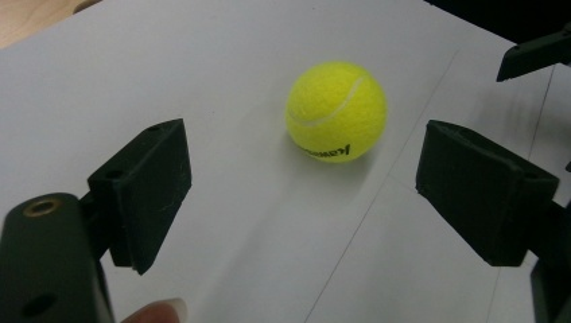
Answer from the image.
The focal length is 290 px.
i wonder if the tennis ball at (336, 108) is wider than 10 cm no
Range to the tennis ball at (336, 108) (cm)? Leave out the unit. 16.8
